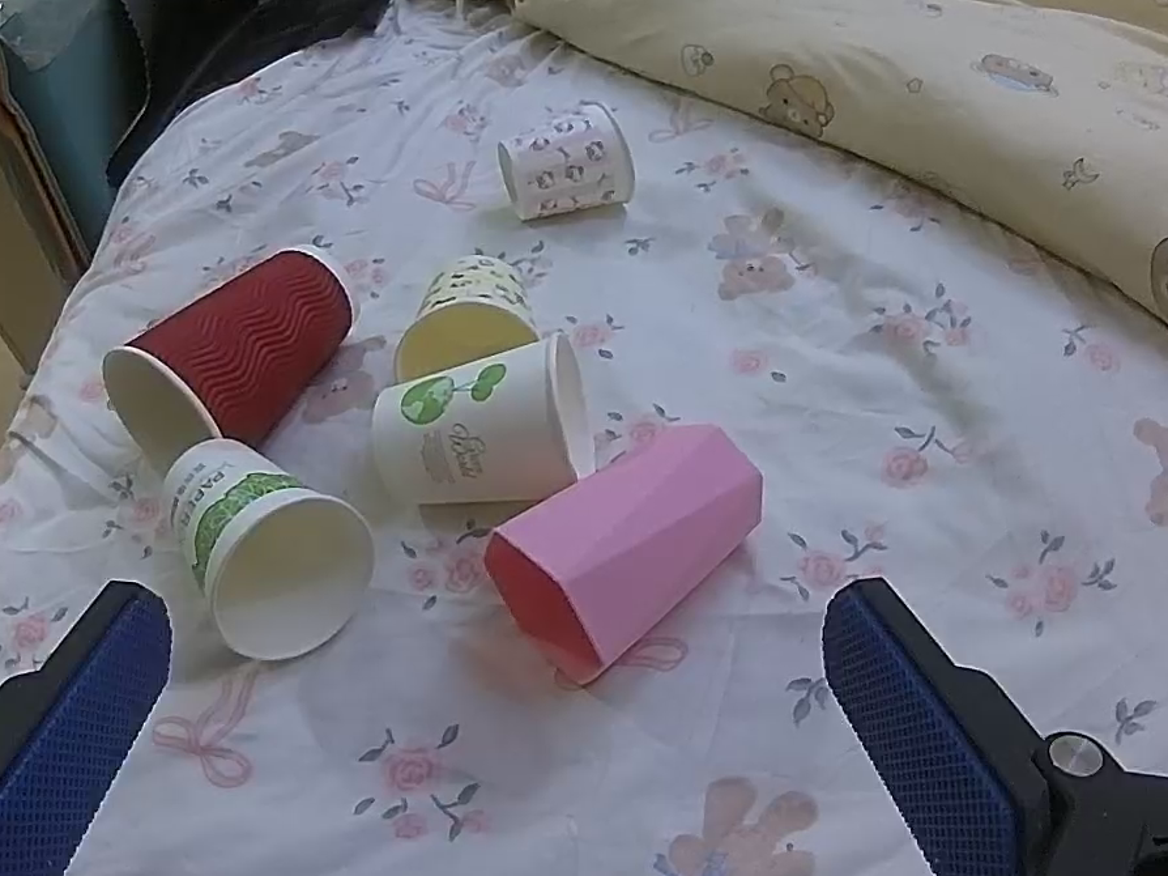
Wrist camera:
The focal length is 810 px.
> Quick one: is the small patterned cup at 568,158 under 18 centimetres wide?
Yes.
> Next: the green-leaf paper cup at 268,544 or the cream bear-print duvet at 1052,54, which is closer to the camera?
It looks like the green-leaf paper cup is nearer.
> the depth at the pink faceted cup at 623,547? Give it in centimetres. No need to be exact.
Looks like 26 centimetres.
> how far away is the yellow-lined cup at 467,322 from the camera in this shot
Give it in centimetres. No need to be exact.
Close to 35 centimetres.
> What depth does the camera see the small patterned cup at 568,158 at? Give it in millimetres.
Its depth is about 475 millimetres.
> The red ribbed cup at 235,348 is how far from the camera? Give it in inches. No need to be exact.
Depth: 14 inches.
